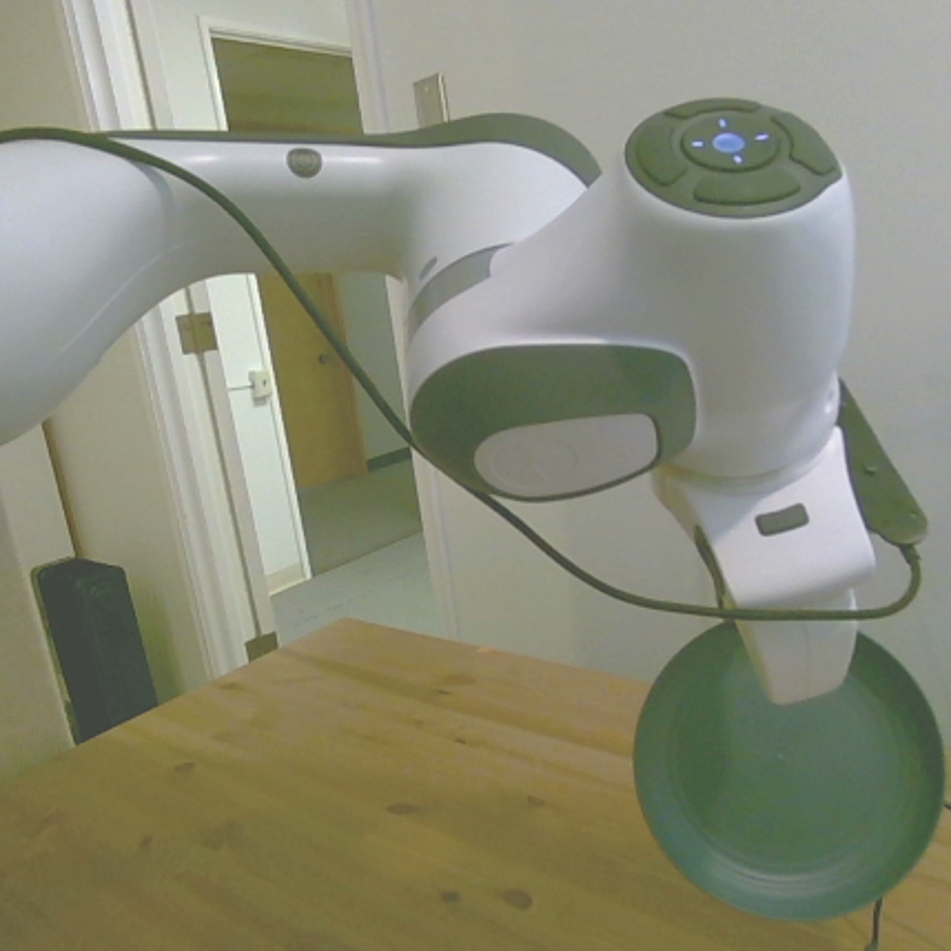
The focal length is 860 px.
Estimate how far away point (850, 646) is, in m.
0.391
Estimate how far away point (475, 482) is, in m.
0.350
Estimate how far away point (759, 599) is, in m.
0.366
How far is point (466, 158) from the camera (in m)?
0.374
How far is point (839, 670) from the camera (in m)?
0.406
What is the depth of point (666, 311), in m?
0.298
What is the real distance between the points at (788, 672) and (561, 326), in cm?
20.3
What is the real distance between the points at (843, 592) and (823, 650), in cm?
3.0
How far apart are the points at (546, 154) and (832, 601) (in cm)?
23.2
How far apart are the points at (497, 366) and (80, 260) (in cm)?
15.7
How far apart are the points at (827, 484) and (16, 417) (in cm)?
32.7
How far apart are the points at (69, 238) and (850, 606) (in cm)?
34.8
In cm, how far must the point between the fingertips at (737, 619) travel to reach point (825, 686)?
15.1
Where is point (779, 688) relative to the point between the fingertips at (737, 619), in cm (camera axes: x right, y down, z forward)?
-2.7, 1.5, -15.5
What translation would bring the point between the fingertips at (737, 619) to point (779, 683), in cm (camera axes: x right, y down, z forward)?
-2.8, 1.2, -15.8
